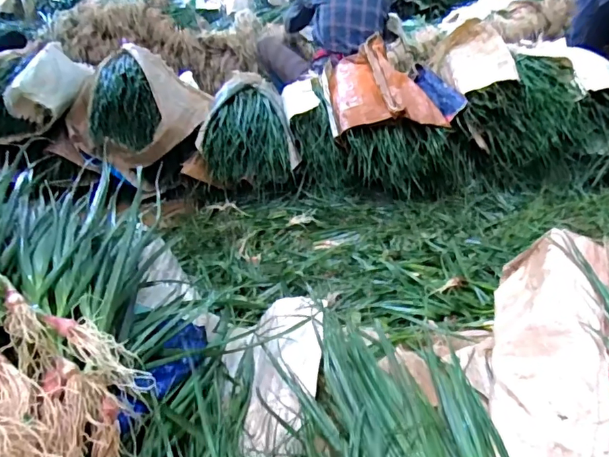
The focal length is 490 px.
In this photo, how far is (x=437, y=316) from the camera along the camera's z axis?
104.2cm

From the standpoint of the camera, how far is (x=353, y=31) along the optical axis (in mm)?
2324

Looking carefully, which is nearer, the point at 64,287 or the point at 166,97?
the point at 64,287

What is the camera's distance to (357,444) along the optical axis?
581 millimetres

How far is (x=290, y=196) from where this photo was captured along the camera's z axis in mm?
1716

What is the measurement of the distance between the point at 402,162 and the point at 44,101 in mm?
1201

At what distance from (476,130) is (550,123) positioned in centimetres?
25.0

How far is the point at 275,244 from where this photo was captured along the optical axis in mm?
1358

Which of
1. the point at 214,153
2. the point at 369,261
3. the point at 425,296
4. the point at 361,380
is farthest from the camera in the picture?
the point at 214,153

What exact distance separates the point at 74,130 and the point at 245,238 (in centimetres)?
85.7

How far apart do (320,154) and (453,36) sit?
2.800ft

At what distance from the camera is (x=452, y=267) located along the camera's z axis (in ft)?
3.93

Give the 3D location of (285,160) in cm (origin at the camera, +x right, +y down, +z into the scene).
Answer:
(-6.6, -23.4, 169.5)

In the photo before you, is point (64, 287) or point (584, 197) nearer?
point (64, 287)

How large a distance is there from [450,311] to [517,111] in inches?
35.98

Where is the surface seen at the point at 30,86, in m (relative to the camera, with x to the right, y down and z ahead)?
(-0.895, -0.465, 1.596)

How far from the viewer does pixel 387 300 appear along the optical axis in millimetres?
1084

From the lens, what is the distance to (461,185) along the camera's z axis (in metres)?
1.72

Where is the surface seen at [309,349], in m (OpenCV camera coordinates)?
(0.007, 0.180, 0.724)

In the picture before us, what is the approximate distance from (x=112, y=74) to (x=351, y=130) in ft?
3.06

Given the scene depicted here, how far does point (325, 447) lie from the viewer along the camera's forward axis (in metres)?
0.56

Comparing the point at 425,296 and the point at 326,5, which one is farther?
the point at 326,5

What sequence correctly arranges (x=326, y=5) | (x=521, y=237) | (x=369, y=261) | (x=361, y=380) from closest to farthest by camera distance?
(x=361, y=380)
(x=369, y=261)
(x=521, y=237)
(x=326, y=5)
